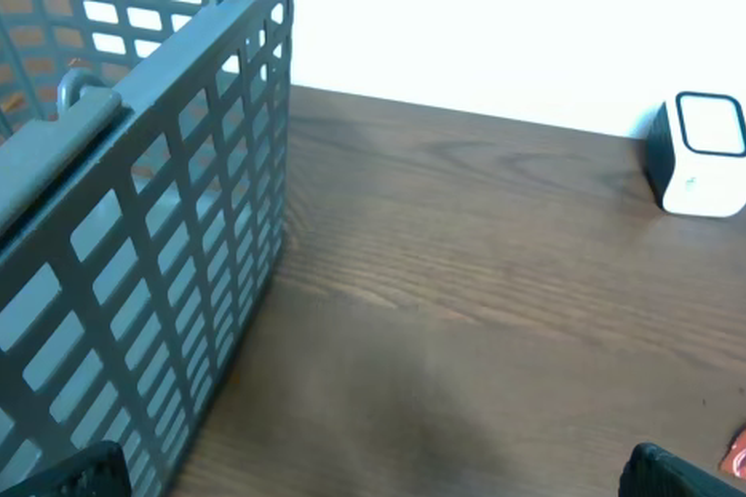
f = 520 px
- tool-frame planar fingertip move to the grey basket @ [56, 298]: left 93 mm; up 2 mm
